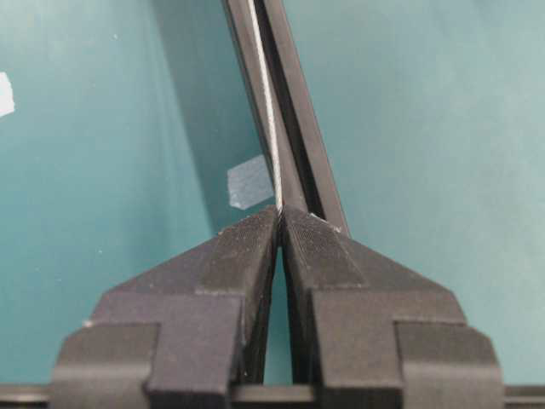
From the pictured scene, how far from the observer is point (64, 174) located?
22.1 centimetres

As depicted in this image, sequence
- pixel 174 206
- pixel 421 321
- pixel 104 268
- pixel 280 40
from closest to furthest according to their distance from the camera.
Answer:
pixel 421 321
pixel 104 268
pixel 280 40
pixel 174 206

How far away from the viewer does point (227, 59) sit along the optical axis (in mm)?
232

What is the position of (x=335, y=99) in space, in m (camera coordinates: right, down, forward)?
(0.031, -0.044, 0.232)

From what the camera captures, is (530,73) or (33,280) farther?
(530,73)

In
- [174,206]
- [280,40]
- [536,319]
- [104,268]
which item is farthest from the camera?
[174,206]

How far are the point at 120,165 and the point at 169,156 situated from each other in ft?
0.066

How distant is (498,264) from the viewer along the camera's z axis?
10.8 centimetres

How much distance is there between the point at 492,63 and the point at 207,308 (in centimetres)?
21.8

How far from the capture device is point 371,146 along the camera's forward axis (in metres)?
0.230

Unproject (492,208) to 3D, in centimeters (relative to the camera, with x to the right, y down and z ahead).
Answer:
(9.7, 0.3, 22.8)

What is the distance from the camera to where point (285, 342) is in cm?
21.4

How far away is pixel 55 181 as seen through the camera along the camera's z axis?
221mm

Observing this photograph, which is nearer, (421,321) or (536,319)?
(421,321)

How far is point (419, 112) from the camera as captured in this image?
23.3cm

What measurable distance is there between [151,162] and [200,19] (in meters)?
0.066

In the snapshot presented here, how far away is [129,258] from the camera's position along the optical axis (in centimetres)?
14.9

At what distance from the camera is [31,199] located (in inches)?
8.63

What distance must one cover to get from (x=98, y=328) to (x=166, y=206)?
0.163 metres

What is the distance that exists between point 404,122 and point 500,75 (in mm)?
49

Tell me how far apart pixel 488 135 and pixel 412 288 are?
186 mm

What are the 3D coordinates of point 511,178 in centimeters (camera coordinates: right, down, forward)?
(10.6, -1.0, 23.0)

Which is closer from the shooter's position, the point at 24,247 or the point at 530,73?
the point at 24,247
